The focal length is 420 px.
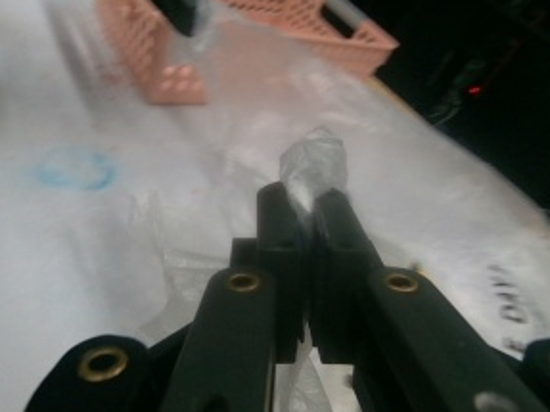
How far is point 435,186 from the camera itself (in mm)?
390

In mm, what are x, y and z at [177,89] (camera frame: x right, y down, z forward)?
(-89, -106, 374)

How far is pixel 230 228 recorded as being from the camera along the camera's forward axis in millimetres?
303

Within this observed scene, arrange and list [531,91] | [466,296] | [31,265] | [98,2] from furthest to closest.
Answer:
[531,91] > [98,2] > [466,296] > [31,265]

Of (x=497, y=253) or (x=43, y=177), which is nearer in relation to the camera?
(x=43, y=177)

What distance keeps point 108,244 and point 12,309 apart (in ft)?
0.210

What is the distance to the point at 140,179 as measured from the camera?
307mm

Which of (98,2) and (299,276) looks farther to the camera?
(98,2)

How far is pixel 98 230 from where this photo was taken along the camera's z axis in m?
0.263

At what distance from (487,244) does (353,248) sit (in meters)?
0.315

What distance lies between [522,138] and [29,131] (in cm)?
187.4

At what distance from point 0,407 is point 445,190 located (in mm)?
360

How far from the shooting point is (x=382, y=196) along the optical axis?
1.248 ft

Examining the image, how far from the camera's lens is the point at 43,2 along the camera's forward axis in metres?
0.432

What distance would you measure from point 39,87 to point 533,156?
71.10 inches

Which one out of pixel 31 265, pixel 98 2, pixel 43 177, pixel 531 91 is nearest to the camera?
pixel 31 265

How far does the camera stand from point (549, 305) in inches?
12.78

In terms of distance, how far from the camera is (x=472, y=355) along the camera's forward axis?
55 millimetres

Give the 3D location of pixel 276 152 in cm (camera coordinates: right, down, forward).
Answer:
(0.2, -5.0, 39.2)

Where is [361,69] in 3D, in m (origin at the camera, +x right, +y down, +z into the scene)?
(0.099, -0.157, 0.481)

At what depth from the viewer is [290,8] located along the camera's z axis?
0.592 m

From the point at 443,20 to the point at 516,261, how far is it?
1397 mm
